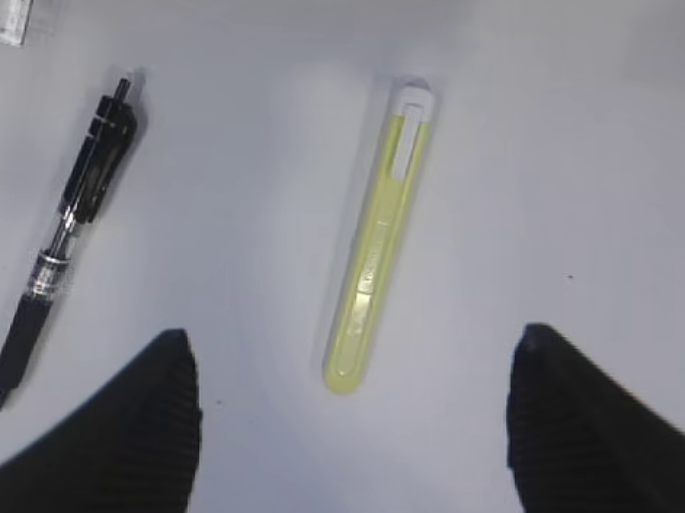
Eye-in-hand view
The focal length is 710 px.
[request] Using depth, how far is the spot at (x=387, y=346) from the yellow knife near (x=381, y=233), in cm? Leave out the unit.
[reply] 5.0
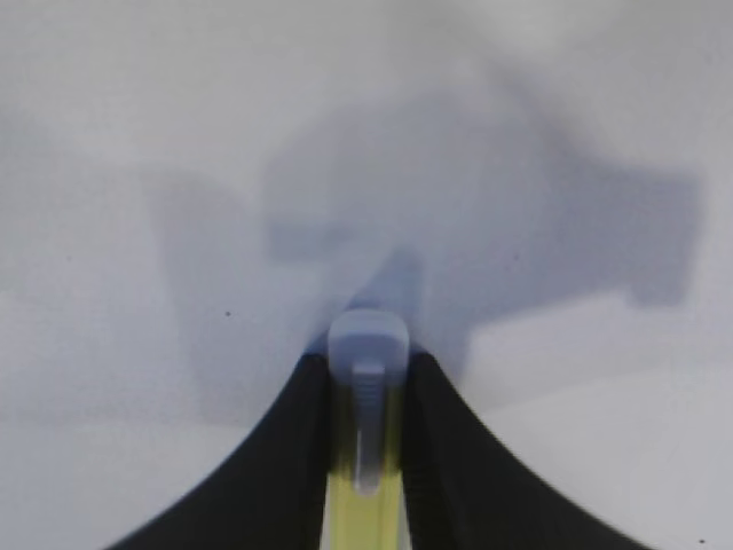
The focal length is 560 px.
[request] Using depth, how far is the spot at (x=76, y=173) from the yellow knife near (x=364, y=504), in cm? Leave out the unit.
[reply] 8.5
